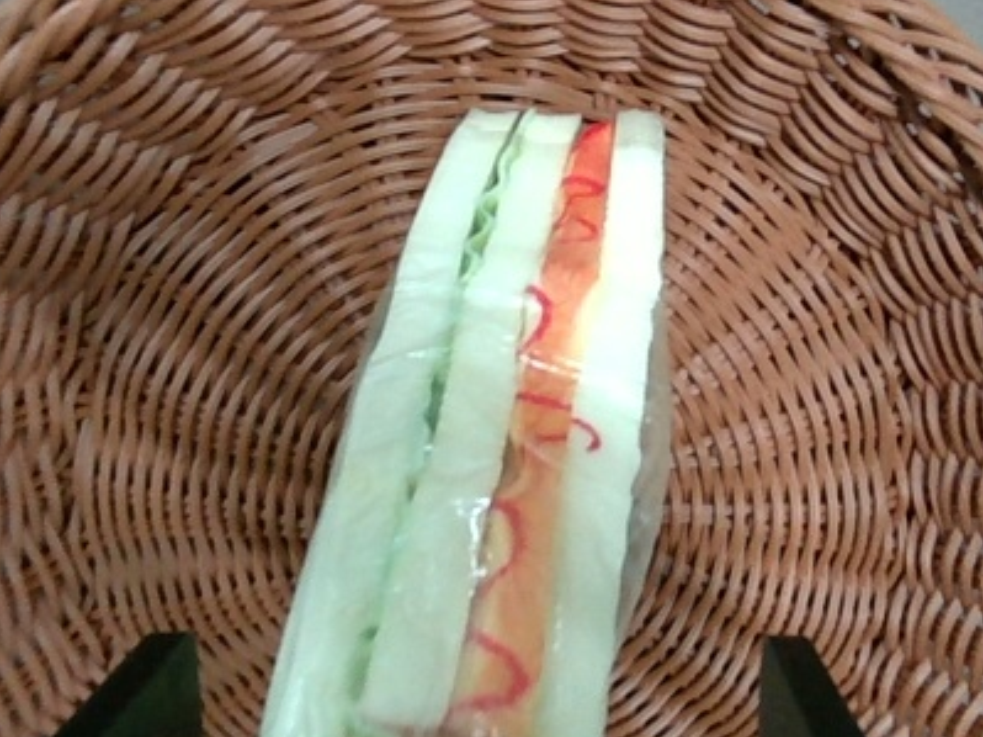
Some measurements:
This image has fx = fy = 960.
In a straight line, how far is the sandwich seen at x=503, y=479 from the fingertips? 3.2 cm
